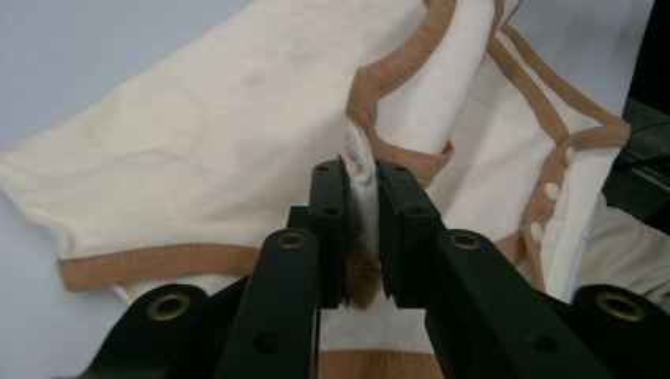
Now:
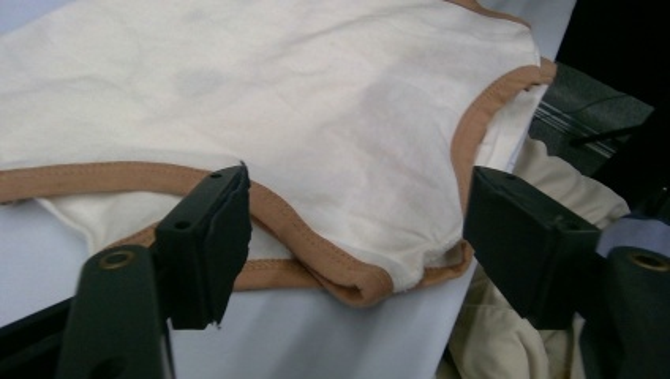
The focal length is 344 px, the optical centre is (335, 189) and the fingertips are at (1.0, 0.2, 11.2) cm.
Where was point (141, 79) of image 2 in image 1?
[204, 151]
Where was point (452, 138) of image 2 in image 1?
[521, 218]
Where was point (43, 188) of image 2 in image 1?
[119, 275]
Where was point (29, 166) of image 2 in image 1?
[106, 252]
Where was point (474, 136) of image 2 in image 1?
[543, 210]
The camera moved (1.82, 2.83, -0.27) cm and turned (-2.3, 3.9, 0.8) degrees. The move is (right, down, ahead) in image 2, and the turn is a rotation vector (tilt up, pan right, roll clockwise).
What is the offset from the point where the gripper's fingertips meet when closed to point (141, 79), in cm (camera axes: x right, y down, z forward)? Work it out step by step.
Match in image 1: (204, 151)
Lens distortion: small
With the camera's turn undone = (204, 151) rotated by (2.3, -3.9, -0.8) degrees = (175, 138)
Parallax in y = 138 − 79 = 59 px
Pixels from centre = 138 − 189 = -51 px
Depth = (focal length × move down − pixels from centre × move ahead) ÷ parallax = (344 × 2.83 − (-51) × (-0.27)) ÷ 59 = (973.52 − 13.77) ÷ 59 = 959.75 ÷ 59 = 16.3 cm
Right of the camera = (x − centre x) × depth ÷ focal length = (141 − 335) × 16.3 ÷ 344 = -9.2 cm
Down from the camera = (y − centre y) × depth ÷ focal length = (79 − 189) × 16.3 ÷ 344 = -5.2 cm
From the fingertips = (right, down, depth) − fingertips = (-9.2, -5.2, 16.3) − (1.0, 0.2, 11.2) = (-10.2, -5.4, 5.1) cm
Between the fingers? no
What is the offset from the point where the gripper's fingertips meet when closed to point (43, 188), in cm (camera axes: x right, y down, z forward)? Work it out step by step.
Match in image 1: (119, 275)
Lens distortion: small
With the camera's turn undone = (119, 275) rotated by (2.3, -3.9, -0.8) degrees = (88, 267)
Parallax in y = 267 − 188 = 79 px
Pixels from centre = 267 − 189 = 78 px
Depth = (focal length × move down − pixels from centre × move ahead) ÷ parallax = (344 × 2.83 − 78 × (-0.27)) ÷ 79 = (973.52 − (-21.06)) ÷ 79 = 994.58 ÷ 79 = 12.6 cm
Right of the camera = (x − centre x) × depth ÷ focal length = (43 − 335) × 12.6 ÷ 344 = -10.7 cm
Down from the camera = (y − centre y) × depth ÷ focal length = (188 − 189) × 12.6 ÷ 344 = 0.0 cm
From the fingertips = (right, down, depth) − fingertips = (-10.7, 0.0, 12.6) − (1.0, 0.2, 11.2) = (-11.7, -0.2, 1.4) cm
Between the fingers? no
